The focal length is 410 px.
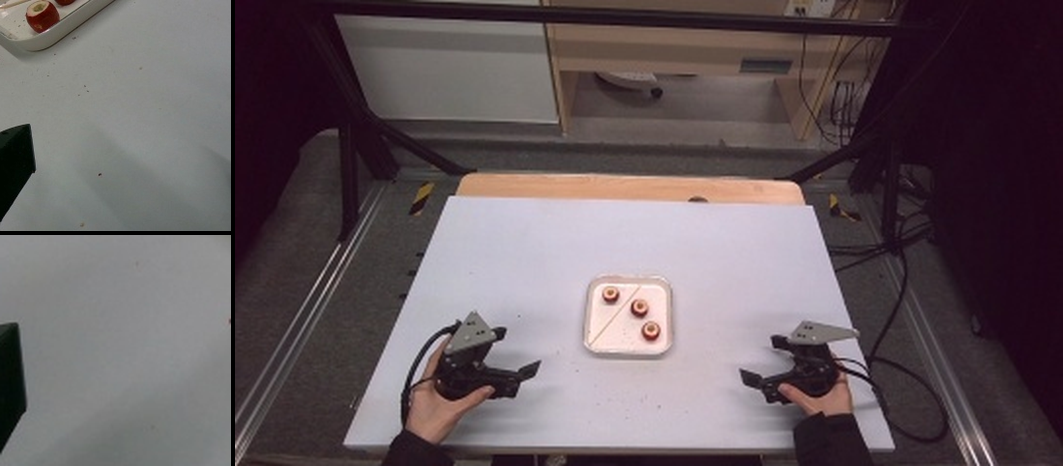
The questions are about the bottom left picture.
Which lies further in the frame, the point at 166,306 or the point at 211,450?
the point at 166,306

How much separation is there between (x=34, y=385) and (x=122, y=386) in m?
0.031

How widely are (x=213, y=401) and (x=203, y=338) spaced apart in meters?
0.026

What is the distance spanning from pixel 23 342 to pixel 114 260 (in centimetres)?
5.3

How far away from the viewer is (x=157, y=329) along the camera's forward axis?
0.157 m

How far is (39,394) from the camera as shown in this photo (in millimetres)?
144

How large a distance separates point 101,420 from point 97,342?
0.030m

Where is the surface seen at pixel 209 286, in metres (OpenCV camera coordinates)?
(0.040, -0.027, 0.167)

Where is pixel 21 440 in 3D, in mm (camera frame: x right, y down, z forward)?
(-30, 29, 136)

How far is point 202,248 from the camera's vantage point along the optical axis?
6.98 inches

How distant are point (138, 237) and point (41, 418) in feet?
0.298

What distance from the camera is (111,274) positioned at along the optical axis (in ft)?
0.557

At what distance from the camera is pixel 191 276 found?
169 mm

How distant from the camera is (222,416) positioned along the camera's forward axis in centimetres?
13.9

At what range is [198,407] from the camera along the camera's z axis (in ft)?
0.462

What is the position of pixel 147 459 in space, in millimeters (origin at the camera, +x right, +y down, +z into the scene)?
(11, 35, 133)

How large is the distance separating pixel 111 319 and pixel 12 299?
1.59 inches

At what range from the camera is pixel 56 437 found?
0.448ft

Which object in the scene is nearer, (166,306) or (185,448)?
(185,448)

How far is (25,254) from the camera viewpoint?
6.91 inches
